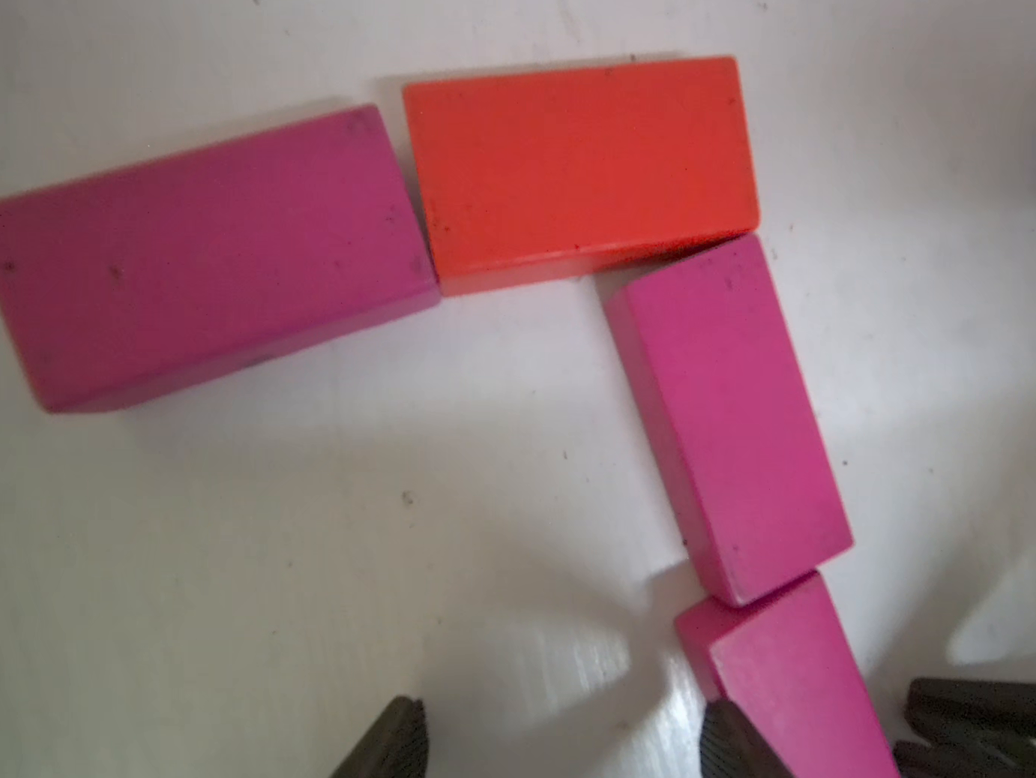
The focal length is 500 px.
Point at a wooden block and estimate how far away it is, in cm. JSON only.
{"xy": [580, 171], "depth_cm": 8.6}
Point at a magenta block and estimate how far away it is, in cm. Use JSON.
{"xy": [771, 659], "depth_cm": 9.6}
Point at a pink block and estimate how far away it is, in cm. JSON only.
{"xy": [181, 268], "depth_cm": 7.6}
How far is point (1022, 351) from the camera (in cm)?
11.7
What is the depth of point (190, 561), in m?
0.088
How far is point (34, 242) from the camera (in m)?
0.072
